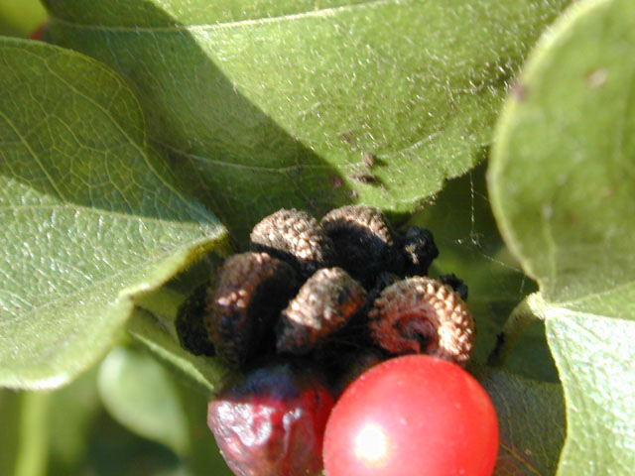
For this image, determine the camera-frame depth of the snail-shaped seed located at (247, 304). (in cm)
4.7 centimeters

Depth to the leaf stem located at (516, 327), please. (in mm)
52 millimeters

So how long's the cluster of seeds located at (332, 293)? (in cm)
1.2 centimeters

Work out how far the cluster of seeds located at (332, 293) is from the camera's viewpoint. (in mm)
46 millimeters

